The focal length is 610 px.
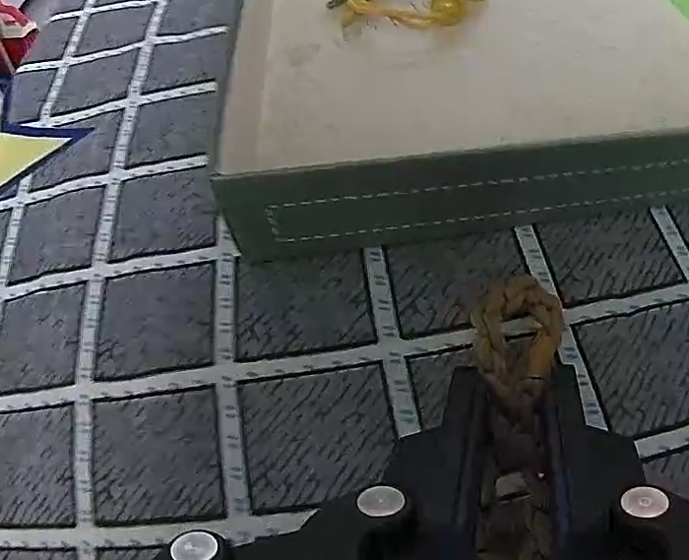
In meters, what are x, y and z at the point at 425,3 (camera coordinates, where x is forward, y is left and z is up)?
(0.230, -0.029, 0.113)

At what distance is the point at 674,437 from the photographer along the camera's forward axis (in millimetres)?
126

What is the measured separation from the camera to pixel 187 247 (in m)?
0.178

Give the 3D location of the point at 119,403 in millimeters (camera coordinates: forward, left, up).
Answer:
(154, 62, -33)

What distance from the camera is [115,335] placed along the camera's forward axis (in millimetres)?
165

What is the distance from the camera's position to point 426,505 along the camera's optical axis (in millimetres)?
80

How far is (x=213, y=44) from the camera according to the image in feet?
0.773

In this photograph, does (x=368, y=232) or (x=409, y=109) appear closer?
(x=368, y=232)

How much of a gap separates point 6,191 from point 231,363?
0.415 feet

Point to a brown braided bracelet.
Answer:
(515, 334)

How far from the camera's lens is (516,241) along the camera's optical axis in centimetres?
16.3

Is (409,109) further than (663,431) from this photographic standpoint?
Yes

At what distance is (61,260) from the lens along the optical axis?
0.184 metres

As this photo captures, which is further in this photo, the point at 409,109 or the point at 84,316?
the point at 409,109

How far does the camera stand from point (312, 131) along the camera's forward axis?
0.639 ft

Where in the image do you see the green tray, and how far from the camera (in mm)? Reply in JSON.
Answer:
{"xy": [589, 176], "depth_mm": 147}

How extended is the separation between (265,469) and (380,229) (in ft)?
0.226

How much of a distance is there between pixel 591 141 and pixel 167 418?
0.127 metres

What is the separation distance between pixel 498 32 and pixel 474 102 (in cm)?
4.4
